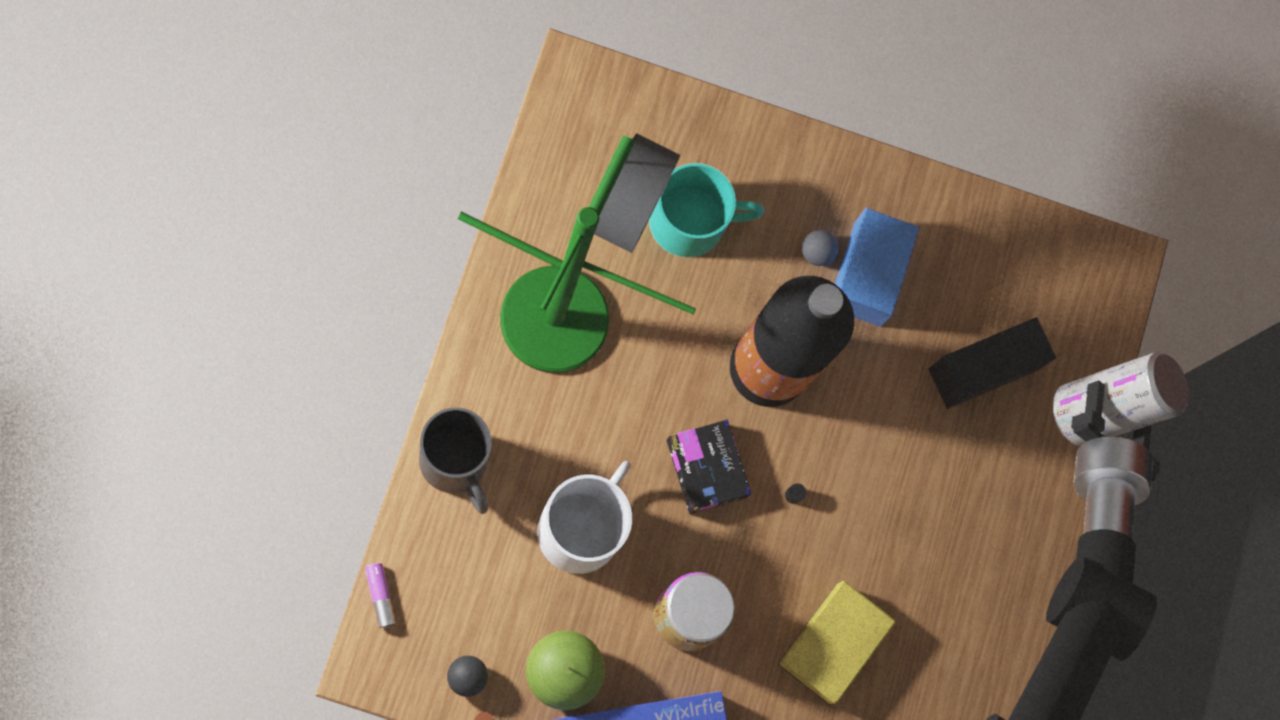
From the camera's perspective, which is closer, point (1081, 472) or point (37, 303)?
point (1081, 472)

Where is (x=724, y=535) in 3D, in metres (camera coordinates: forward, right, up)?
(2.207, 0.091, -0.188)

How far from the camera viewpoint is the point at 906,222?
2243mm

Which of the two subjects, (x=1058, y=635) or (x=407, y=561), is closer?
(x=1058, y=635)

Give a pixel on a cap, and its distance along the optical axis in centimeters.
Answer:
[795,493], 220.2 centimeters

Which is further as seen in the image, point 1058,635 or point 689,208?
point 689,208

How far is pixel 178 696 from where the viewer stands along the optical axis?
300.4 cm

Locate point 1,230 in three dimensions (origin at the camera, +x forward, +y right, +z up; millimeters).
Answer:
(3118, -967, 196)

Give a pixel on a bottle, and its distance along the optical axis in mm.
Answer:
(791, 340), 2002 mm

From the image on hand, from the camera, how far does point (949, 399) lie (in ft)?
7.36

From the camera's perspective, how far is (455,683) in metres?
2.10

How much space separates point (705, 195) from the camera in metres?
2.28

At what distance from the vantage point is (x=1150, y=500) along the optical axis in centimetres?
277.1

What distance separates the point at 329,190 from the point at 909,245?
123.6 cm

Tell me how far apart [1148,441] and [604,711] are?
24.24 inches

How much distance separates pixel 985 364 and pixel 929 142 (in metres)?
1.17

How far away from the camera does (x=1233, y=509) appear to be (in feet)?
8.04

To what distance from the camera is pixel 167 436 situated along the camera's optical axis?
308.2 cm

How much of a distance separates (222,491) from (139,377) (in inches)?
8.45
